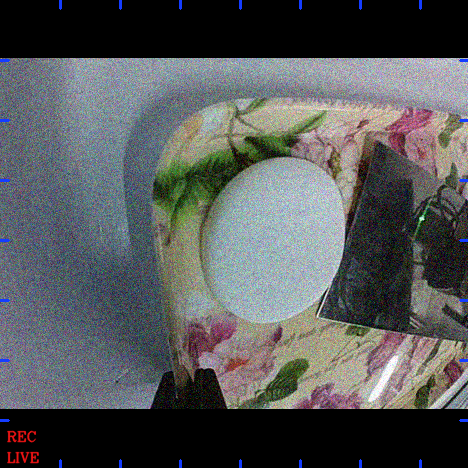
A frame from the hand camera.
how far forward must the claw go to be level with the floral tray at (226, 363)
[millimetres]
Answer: 9 mm from the fingertips.
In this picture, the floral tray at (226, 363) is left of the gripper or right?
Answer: Right.
